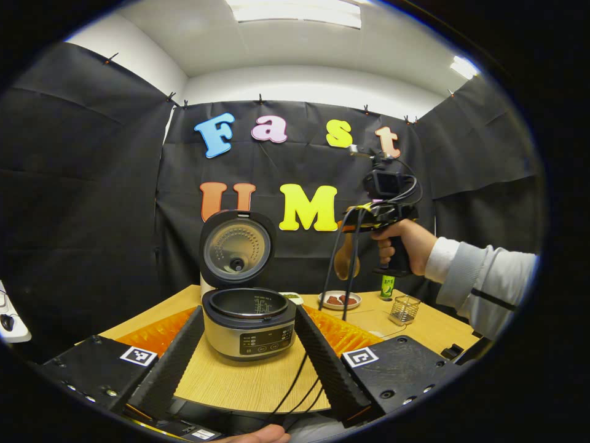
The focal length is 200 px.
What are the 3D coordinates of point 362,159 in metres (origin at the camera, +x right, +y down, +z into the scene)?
(0.478, -0.469, 1.223)

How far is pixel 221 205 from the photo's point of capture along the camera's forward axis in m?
1.058

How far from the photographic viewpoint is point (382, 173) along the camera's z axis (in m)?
0.335

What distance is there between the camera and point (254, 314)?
1.167 ft

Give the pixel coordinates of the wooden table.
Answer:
(233, 384)

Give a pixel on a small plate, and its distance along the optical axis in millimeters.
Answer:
[338, 299], 829 millimeters

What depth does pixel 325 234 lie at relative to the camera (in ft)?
3.819

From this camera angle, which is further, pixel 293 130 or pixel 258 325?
pixel 293 130

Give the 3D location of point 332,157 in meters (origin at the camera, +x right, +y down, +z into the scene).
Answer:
(0.254, -0.463, 1.199)

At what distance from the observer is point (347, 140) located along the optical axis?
47.74 inches

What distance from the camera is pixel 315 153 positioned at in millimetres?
1185

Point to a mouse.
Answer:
(8, 321)

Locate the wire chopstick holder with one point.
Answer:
(404, 309)

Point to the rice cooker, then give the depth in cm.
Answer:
[249, 324], 32.6 cm

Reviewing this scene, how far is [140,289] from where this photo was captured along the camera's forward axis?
0.771 meters

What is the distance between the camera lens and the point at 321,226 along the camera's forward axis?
1.169m

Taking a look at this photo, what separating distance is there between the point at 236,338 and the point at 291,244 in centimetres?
83.3

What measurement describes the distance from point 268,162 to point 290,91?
0.769m

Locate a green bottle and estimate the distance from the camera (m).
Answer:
(387, 288), 0.813 m

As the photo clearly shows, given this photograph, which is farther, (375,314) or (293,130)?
(293,130)

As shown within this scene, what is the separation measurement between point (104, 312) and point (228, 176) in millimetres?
1141

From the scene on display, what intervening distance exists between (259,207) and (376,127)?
1.128m

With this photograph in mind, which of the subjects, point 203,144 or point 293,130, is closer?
point 203,144
